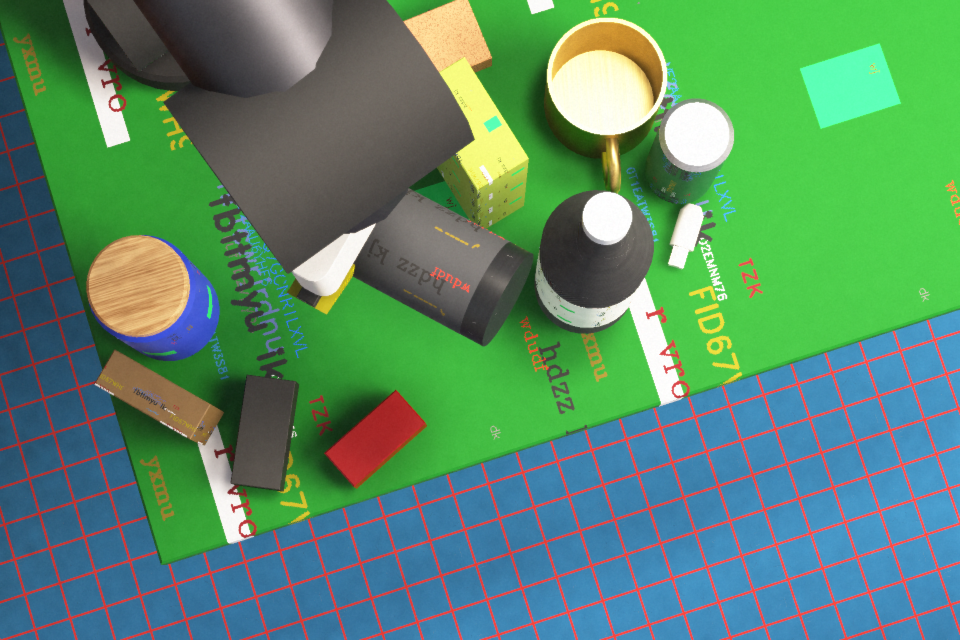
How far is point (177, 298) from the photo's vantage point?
139.6 centimetres

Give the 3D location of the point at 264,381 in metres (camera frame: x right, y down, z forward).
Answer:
(-0.160, 0.046, 1.512)

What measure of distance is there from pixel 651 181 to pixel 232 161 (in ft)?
2.05

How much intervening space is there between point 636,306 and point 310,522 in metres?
0.80

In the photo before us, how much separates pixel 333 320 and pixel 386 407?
8.8 centimetres

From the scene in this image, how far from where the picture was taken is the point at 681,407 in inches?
88.93

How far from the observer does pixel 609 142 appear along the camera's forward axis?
1.49 metres

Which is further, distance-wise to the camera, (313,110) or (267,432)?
(267,432)

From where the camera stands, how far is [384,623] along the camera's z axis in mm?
2231

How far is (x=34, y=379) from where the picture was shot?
226.5cm

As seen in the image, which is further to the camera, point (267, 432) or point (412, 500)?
point (412, 500)

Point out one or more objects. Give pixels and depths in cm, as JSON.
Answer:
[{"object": "mug", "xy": [604, 91], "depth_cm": 156.4}, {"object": "block", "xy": [265, 433], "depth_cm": 150.7}]

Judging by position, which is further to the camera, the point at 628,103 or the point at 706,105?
the point at 628,103

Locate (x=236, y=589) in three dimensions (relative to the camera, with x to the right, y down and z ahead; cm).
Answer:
(-26.7, 29.6, 223.6)

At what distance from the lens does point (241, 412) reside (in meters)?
1.51

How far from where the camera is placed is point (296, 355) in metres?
1.54

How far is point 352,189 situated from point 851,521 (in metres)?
1.38

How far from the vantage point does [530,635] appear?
222.9 cm
